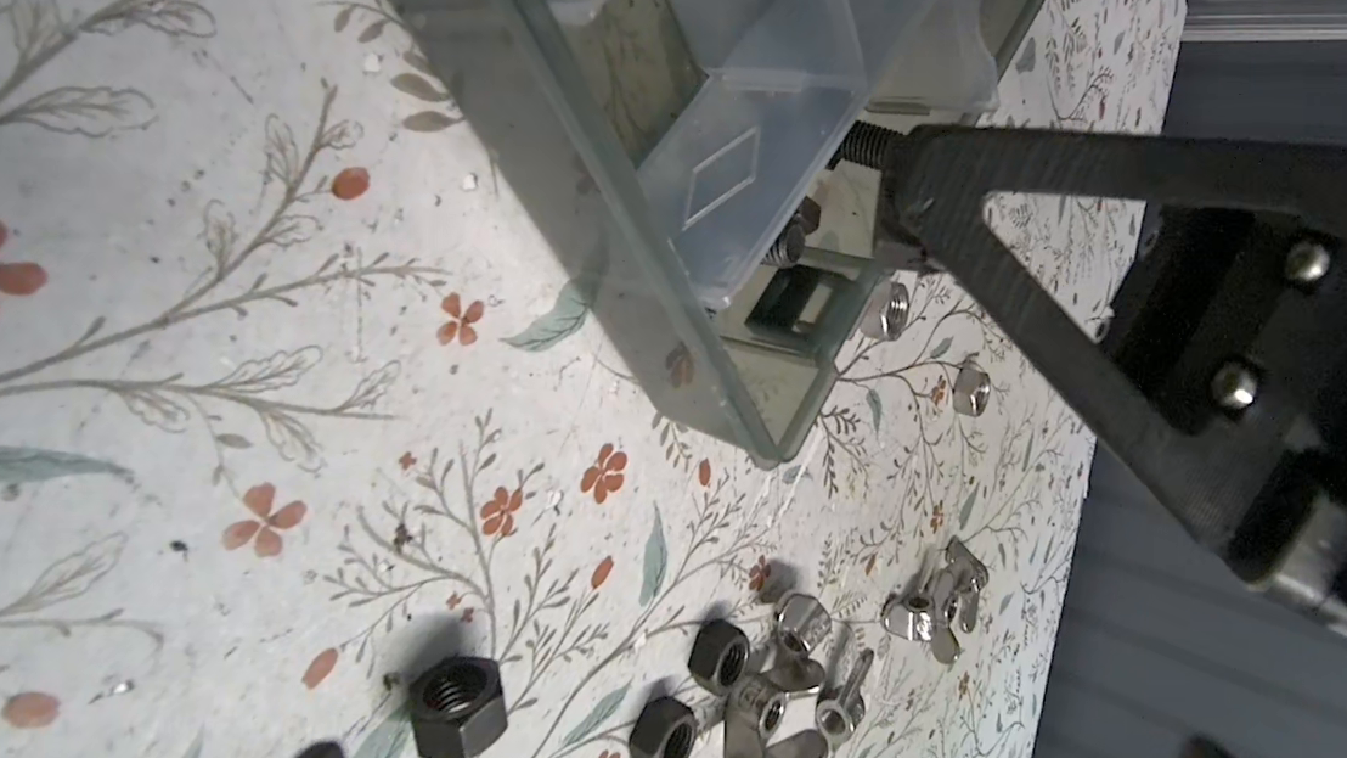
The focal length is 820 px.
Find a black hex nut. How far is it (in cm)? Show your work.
Position in the image: (461, 692)
Edges: (410, 715), (503, 702)
Apparent size = √((503 - 410)² + (715 - 702)²) = 94 px
Actual size ≈ 2.1 cm
Distance from the camera = focal length · actual size / apparent size = 820 · 2.1 / 94 = 18.3 cm
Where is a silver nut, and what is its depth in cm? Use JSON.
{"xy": [971, 388], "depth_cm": 45.0}
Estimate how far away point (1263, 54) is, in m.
0.79
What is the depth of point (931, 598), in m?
0.45
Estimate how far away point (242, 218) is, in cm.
15.0
